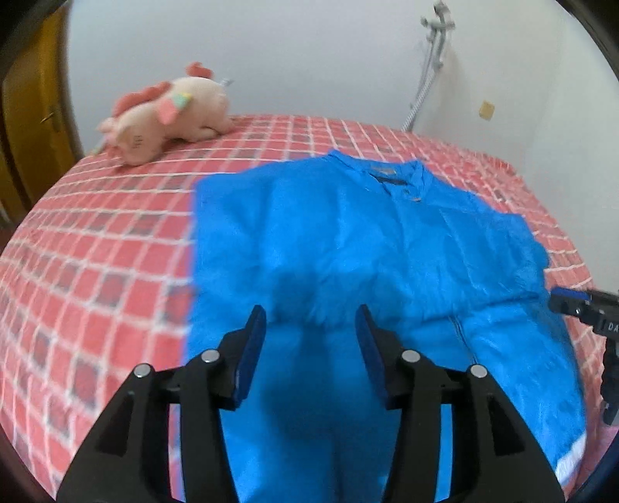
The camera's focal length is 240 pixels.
> camera distance: point (220, 218) less than the pink plush unicorn at (166, 116)?
yes
> Camera-to-hose at (419, 99) range, in inches?
27.2 inches
> please estimate depth for the bright blue puffer jacket at (348, 240)
Answer in inches.
8.2 inches
> How far does the camera sit from point (409, 270), in inches?
7.7 inches
> From the camera, how far is point (340, 377), in inches?
5.6 inches
> Looking at this photo, what's the depth of point (228, 418), in inches?
4.4 inches
